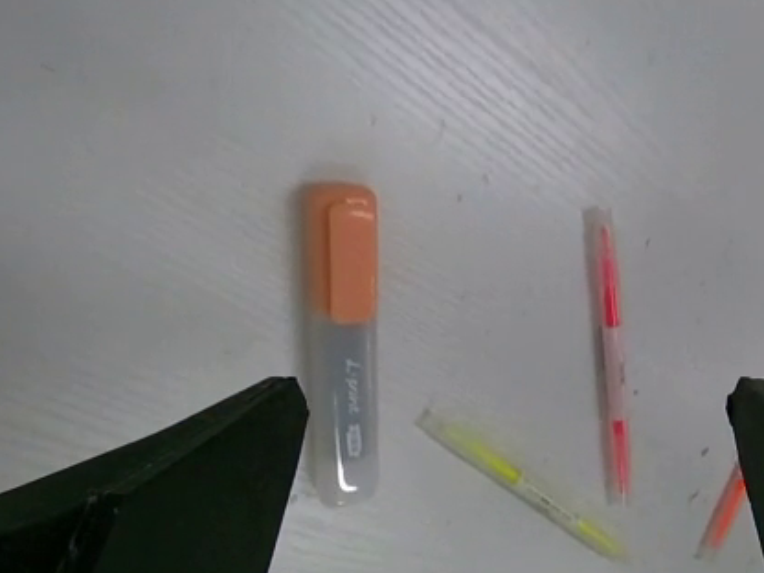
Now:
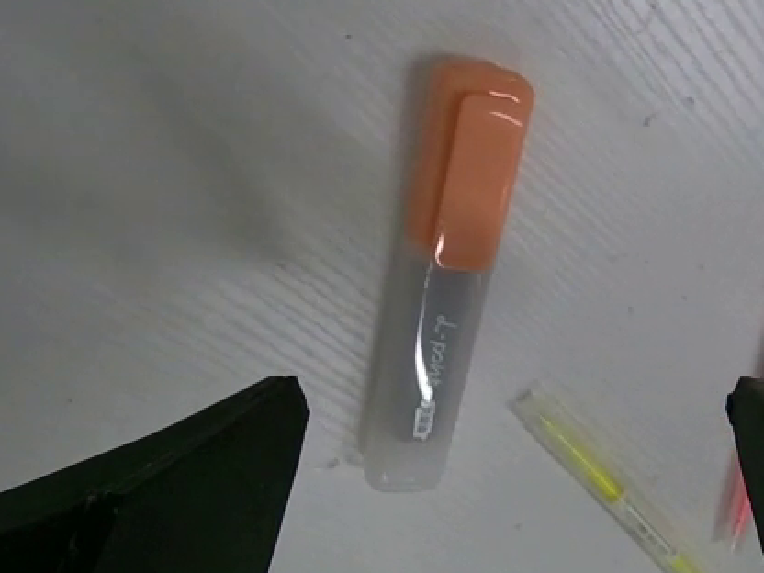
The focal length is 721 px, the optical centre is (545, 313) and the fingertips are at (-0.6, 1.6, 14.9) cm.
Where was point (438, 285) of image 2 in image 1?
[340, 338]
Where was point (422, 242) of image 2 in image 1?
[323, 310]
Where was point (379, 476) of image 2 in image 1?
[330, 493]
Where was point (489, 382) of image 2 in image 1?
[395, 406]
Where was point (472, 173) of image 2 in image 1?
[347, 256]
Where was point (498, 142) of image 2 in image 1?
[360, 232]
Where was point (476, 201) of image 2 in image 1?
[355, 275]
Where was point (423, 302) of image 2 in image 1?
[332, 352]
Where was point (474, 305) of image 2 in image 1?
[371, 350]
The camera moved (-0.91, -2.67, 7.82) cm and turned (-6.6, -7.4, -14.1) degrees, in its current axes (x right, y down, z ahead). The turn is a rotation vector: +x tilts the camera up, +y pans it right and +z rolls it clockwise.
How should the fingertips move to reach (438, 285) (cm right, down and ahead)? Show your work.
In image 1: (340, 338)
Lens distortion: small
Corrected for the turn = (340, 338) rotated by (6.6, 7.4, 14.1) degrees = (446, 218)
Shift in y = 218 - 285 = -67 px
Pixels from centre = 218 - 313 = -95 px
Depth = (focal length × move down - pixels from centre × move ahead) / shift = (721 × (-2.67) - (-95) × 7.82) / (-67) = (-1925.07 - (-742.9)) / (-67) = -1182.17 / (-67) = 17.6 cm
Right of the camera = (x - centre x) × depth / focal length = (438 - 545) × 17.6 / 721 = -2.6 cm
Down from the camera = (y - centre y) × depth / focal length = (285 - 313) × 17.6 / 721 = -0.7 cm
Offset = (right, down, depth) - fingertips = (-2.6, -0.7, 17.6) - (-0.6, 1.6, 14.9) = (-2.0, -2.3, 2.7) cm
If I closed now, would that point be between the fingertips? no
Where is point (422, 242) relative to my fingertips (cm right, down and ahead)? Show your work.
In image 1: (323, 310)
Lens distortion: small
Corrected for the turn = (323, 310) rotated by (6.6, 7.4, 14.1) degrees = (436, 187)
Shift in y = 187 - 242 = -55 px
Pixels from centre = 187 - 313 = -126 px
Depth = (focal length × move down - pixels from centre × move ahead) / shift = (721 × (-2.67) - (-126) × 7.82) / (-55) = (-1925.07 - (-985.32)) / (-55) = -939.75 / (-55) = 17.1 cm
Right of the camera = (x - centre x) × depth / focal length = (422 - 545) × 17.1 / 721 = -2.9 cm
Down from the camera = (y - centre y) × depth / focal length = (242 - 313) × 17.1 / 721 = -1.7 cm
Offset = (right, down, depth) - fingertips = (-2.9, -1.7, 17.1) - (-0.6, 1.6, 14.9) = (-2.3, -3.3, 2.2) cm
If I closed now, would that point be between the fingertips? no
